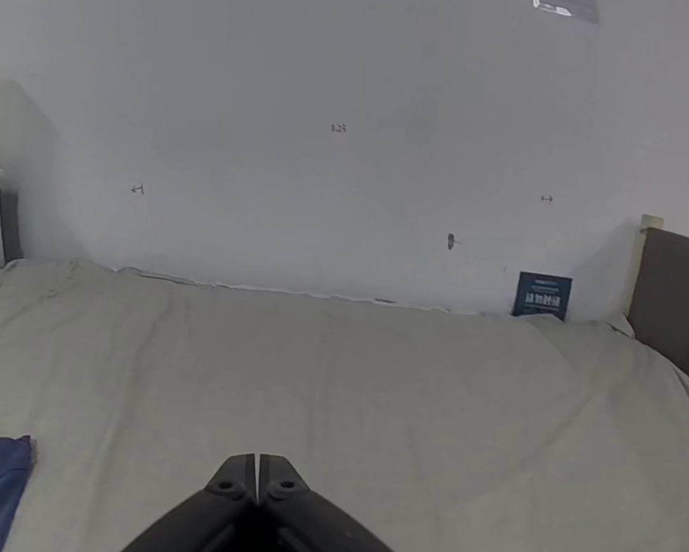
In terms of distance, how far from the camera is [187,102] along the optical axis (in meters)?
1.078

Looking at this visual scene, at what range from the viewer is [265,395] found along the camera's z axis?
0.562 metres

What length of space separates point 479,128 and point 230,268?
32.97 inches

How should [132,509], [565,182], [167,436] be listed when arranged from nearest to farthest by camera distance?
[132,509], [167,436], [565,182]

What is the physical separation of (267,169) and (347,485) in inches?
35.97

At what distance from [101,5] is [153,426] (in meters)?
1.409

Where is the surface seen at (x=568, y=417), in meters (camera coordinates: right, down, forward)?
(0.363, 0.215, 0.553)

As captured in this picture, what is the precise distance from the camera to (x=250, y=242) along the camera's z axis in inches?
45.77

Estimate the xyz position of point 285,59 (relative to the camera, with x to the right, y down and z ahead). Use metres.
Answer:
(-0.145, -0.618, 1.027)

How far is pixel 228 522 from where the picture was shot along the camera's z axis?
0.071 meters

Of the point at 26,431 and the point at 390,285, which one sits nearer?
the point at 26,431

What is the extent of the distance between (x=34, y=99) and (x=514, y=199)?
170.7 cm

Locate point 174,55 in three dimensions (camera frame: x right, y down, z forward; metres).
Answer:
(-0.498, -0.698, 1.042)

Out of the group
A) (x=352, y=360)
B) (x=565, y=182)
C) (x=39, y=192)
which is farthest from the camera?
(x=39, y=192)

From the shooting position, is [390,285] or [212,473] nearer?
[212,473]

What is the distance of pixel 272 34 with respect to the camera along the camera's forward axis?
3.310ft

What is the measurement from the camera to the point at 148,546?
5.8cm

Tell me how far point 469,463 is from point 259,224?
0.893m

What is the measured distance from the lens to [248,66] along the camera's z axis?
1038 mm

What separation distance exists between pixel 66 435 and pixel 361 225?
90.1 cm

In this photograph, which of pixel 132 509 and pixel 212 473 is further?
pixel 212 473

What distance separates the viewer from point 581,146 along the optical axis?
1008mm

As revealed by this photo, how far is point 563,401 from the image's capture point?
0.602 meters
